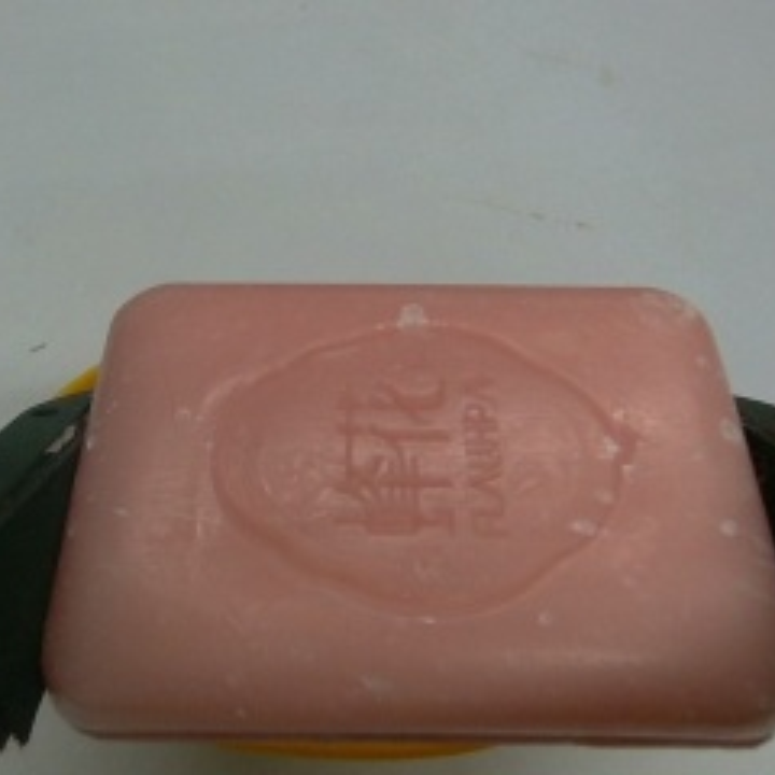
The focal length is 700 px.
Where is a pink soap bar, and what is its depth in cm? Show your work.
Position in the image: (424, 518)
Endpoints: (71, 508), (762, 518)
Size in pixels = √((762 - 71)² + (518 - 508)²) = 691 px
Actual size ≈ 7.3 cm
Distance from the camera = focal length · actual size / size in pixels = 700 · 7.3 / 691 = 7.4 cm
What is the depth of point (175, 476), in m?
0.075
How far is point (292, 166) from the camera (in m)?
0.217
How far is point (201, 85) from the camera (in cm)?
23.1
